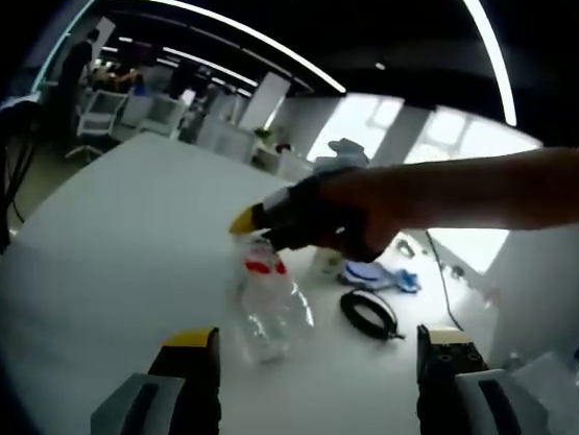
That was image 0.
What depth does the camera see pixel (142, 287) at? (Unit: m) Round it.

Approximately 0.2 metres

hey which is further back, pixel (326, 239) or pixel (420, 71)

Pixel (420, 71)

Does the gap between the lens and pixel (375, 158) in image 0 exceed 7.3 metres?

No

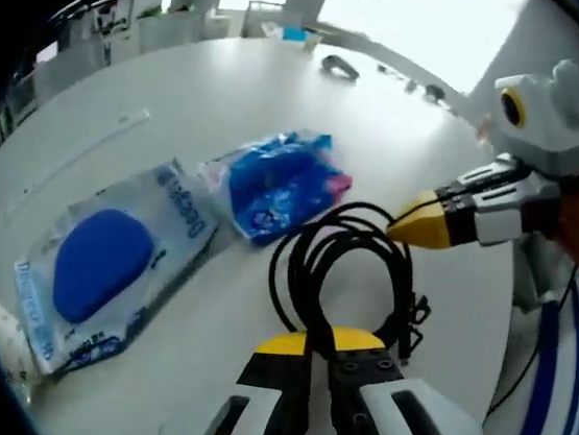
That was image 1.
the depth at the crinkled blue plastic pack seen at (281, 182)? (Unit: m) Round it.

Approximately 0.2 metres

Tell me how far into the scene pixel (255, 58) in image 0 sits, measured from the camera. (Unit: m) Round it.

Approximately 4.5 metres

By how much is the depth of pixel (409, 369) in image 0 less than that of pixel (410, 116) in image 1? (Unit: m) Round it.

0.3 metres

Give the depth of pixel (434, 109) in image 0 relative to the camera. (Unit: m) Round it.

Approximately 2.5 metres

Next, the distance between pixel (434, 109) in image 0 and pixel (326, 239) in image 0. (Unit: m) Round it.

Approximately 3.5 metres

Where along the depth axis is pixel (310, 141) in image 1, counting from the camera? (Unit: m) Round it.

Approximately 0.2 metres

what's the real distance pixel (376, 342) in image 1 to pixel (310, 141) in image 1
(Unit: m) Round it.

Approximately 0.2 metres

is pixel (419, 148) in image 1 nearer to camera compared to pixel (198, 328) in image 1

No

